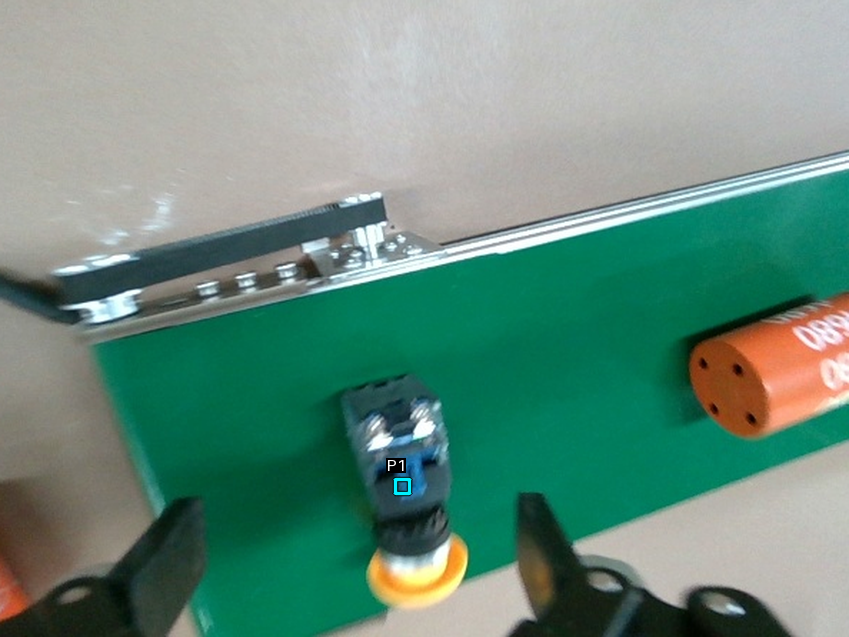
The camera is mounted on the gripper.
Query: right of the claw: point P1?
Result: yes
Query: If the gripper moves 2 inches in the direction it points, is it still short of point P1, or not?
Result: no
